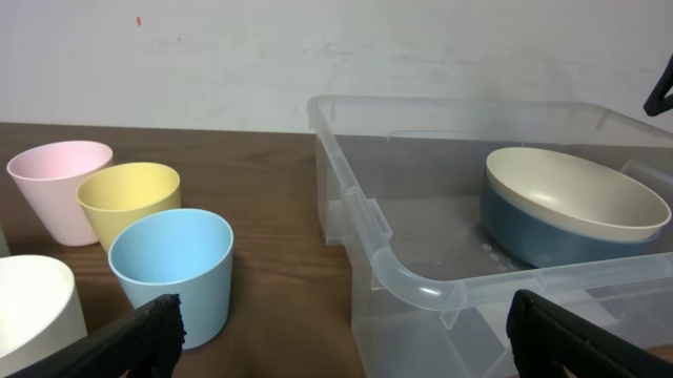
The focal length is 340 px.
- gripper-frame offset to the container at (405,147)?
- right by 0.081 m, down by 0.064 m, forward by 0.326 m
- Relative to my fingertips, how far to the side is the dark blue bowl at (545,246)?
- right by 0.206 m
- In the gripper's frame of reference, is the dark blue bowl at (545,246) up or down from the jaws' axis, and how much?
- down by 0.127 m
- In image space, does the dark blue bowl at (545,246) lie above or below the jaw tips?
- above
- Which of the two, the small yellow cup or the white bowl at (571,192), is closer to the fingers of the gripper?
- the small yellow cup
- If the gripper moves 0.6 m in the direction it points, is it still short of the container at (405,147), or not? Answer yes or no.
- no
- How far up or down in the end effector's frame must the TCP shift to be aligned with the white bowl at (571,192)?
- down by 0.113 m
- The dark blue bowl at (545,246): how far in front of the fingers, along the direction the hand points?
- 0.208 m
